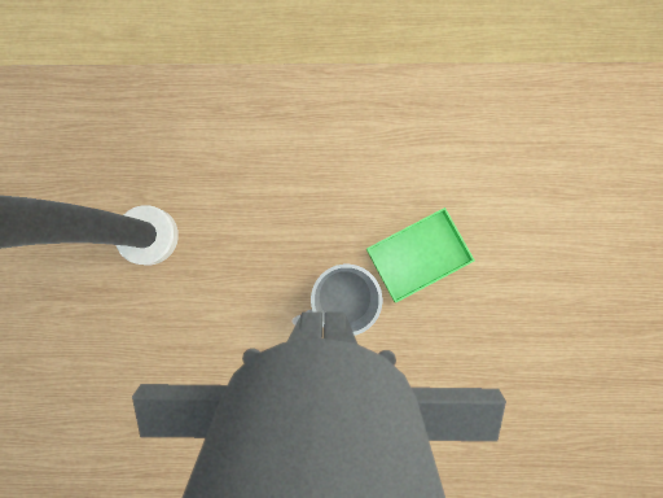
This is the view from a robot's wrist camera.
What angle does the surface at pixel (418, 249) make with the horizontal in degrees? 0
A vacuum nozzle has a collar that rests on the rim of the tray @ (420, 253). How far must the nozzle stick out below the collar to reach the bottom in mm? 14
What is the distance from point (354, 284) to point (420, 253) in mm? 111
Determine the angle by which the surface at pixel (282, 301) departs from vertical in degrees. 90
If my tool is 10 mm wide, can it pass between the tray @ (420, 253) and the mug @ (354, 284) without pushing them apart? yep
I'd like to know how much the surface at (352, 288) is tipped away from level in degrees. 0
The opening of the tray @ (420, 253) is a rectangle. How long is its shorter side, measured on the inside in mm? 85
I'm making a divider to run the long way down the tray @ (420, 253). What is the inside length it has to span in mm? 127
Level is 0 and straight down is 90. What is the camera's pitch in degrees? 85
